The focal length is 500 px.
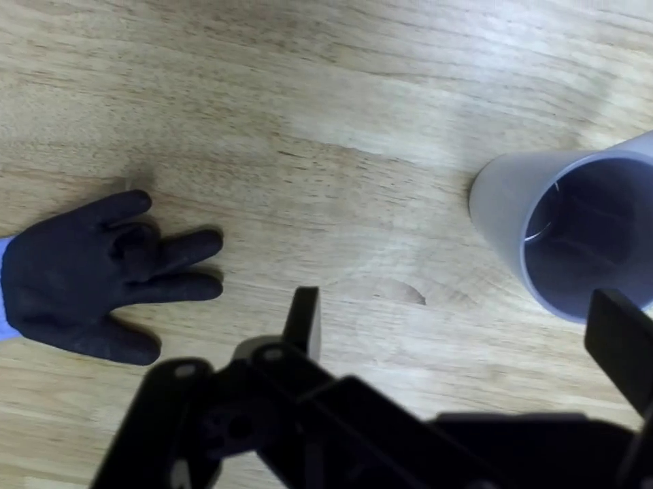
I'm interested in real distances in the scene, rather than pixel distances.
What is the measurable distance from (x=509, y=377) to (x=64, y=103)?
14.77 inches

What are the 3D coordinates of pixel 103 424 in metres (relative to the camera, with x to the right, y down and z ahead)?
(-0.173, 0.141, 0.403)

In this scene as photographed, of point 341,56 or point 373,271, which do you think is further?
point 373,271

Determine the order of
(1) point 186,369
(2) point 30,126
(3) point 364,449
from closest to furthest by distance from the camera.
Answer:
(3) point 364,449, (1) point 186,369, (2) point 30,126

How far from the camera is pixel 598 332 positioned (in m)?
0.147

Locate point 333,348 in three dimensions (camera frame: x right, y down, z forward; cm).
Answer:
(0.6, 8.0, 38.1)

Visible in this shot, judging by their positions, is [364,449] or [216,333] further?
[216,333]

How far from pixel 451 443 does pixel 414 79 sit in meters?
0.295

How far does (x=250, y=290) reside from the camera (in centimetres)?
37.2

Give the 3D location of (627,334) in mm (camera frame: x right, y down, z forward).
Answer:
(82, 25, 130)

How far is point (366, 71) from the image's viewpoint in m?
0.332

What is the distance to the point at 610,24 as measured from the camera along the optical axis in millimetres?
318

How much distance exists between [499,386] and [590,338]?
9.85 inches

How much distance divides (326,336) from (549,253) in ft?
0.559

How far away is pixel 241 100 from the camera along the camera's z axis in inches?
13.40

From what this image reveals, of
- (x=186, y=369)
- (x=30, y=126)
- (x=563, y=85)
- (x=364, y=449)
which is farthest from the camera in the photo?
(x=30, y=126)

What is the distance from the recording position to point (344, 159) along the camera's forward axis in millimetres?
346

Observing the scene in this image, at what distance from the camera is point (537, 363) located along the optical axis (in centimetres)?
37.8

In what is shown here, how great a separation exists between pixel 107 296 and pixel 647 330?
0.334 metres

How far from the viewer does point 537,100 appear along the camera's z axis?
1.088 feet

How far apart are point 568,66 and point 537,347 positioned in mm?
206

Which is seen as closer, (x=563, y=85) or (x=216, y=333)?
(x=563, y=85)

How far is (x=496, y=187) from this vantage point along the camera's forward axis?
286mm
